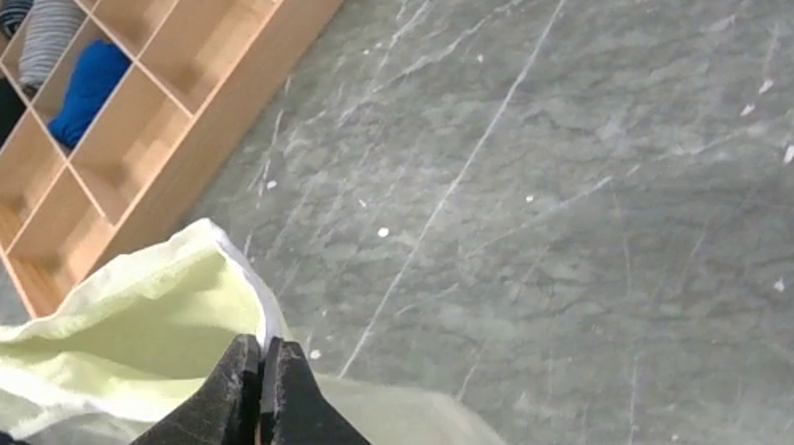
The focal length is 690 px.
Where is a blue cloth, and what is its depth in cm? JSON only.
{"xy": [101, 64], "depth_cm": 63.7}
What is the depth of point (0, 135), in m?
0.71
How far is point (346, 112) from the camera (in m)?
0.51
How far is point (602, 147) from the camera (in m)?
0.39
